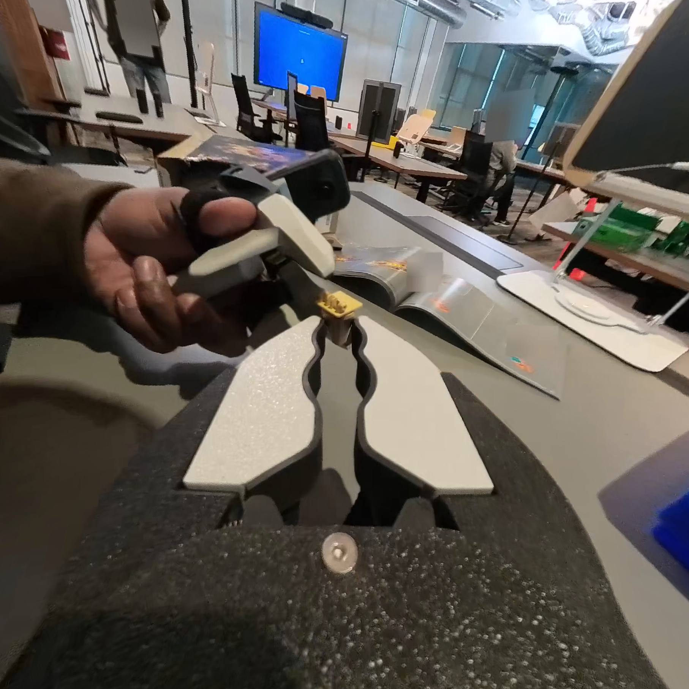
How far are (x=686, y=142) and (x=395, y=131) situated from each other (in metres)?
5.059

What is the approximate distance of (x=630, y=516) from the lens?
0.212m

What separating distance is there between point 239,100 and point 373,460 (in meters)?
4.975

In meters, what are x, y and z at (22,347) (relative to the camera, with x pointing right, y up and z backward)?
(-0.237, -0.002, -0.222)

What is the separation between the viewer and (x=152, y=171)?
59.8 cm

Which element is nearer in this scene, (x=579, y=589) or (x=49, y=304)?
(x=579, y=589)

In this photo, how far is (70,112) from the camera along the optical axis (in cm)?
174.1

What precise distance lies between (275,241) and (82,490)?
6.47 inches

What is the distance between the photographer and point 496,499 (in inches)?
2.50

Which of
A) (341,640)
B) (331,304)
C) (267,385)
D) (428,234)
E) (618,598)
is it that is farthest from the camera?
(428,234)

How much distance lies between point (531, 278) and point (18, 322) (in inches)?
25.45

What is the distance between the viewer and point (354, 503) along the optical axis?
0.183 m

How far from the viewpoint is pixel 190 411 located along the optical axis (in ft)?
0.261

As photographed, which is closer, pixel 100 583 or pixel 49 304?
pixel 100 583

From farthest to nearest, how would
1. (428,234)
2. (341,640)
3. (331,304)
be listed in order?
(428,234) → (331,304) → (341,640)

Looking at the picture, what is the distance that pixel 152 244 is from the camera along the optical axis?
18.6cm

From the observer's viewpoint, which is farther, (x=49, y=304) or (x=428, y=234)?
(x=428, y=234)

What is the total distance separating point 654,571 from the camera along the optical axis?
0.187m

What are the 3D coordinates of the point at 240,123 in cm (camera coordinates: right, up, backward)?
(-138.6, 295.2, -399.4)

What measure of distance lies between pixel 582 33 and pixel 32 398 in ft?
26.493

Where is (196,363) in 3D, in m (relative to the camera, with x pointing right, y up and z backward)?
(-0.118, -0.015, -0.242)

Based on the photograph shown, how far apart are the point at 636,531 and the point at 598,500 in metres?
0.023

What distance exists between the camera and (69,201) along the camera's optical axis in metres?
0.185
